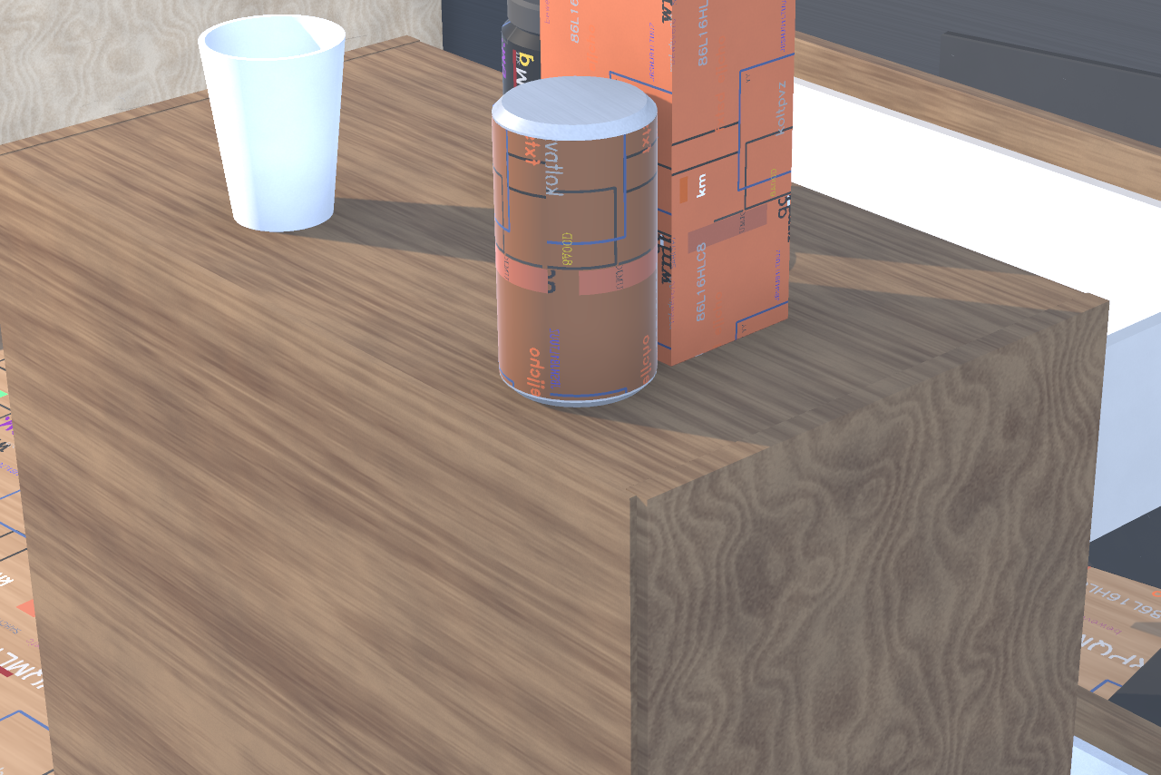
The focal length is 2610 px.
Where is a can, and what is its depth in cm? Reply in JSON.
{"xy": [576, 240], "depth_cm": 102.9}
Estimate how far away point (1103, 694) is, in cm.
166.3
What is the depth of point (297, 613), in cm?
122.2
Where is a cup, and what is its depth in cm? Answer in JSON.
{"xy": [277, 115], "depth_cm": 120.6}
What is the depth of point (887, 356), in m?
1.106
